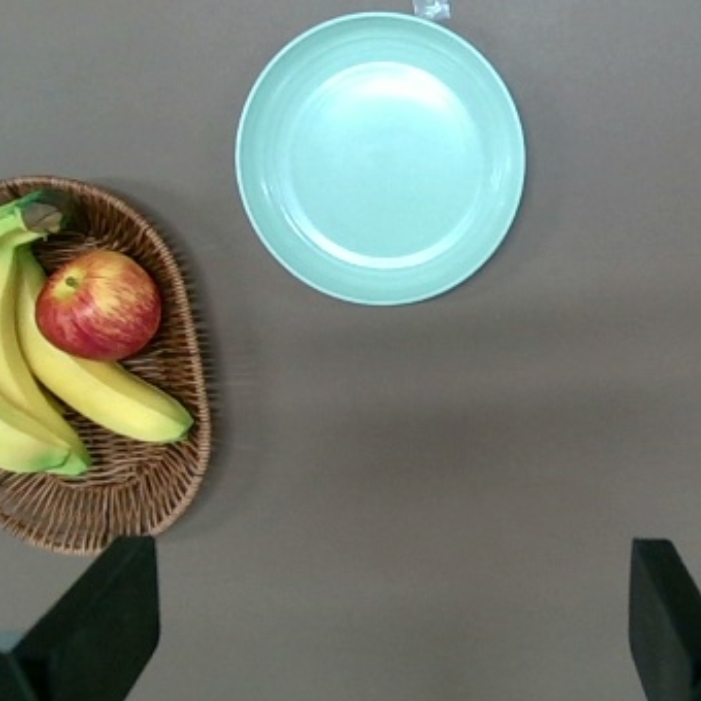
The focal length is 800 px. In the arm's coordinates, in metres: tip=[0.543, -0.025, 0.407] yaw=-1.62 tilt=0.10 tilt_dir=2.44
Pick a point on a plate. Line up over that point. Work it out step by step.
Plate: at (380, 145)
Where the gripper would land: (467, 247)
Gap right in the image ≈ -0.060 m
Gap up in the image ≈ 0.070 m
Image right, in the arm's axes = (cos(yaw), sin(yaw)) = (cos(-1.62), sin(-1.62)) = (-0.049, -0.999)
Image up, in the arm's axes = (-sin(yaw), cos(yaw)) = (0.999, -0.049)
Move = gap right · image right + gap up · image up = -0.060 · (-0.049, -0.999) + 0.070 · (0.999, -0.049) = (0.073, 0.057) m
Goal = tip + move = (0.543, -0.025) + (0.073, 0.057) = (0.616, 0.032) m
Distance to move = √(0.073² + 0.057²) = 0.093 m
Already lined up (within 0.02 m)? 0.093 ≥ 0.02, so no
